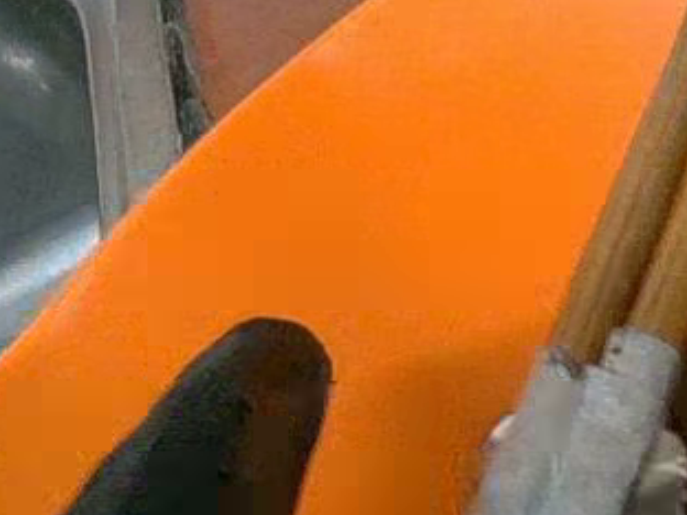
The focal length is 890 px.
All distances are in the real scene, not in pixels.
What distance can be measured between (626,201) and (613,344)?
20 millimetres

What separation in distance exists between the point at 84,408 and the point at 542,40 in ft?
0.308

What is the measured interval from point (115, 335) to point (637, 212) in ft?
0.273

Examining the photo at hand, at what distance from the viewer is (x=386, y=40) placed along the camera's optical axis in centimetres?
14.8

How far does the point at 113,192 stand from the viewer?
10.31 inches

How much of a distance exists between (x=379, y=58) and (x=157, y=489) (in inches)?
3.80

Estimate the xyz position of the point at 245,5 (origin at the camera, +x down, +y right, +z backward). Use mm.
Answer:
(-84, -32, -300)

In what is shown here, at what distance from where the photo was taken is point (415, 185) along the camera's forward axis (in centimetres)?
15.2

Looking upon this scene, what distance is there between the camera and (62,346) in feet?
0.460

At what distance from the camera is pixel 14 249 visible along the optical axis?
45.0 centimetres

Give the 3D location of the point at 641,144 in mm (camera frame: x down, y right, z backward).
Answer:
(-14, 37, -107)

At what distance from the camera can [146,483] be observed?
70 millimetres

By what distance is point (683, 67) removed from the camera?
0.364ft

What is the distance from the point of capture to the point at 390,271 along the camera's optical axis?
152mm

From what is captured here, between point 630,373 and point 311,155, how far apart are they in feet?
0.252

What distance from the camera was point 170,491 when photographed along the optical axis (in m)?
0.070

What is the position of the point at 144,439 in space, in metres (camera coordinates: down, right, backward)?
(0.015, -0.017, -0.077)
